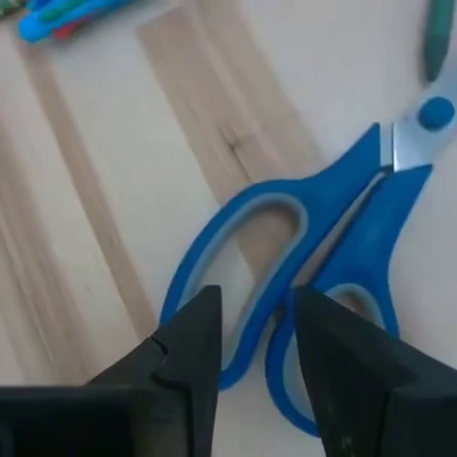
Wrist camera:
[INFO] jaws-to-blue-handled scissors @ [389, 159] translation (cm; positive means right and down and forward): [4.6, -3.0, 4.1]
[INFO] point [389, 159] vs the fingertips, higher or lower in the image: higher
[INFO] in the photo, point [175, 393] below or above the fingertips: below
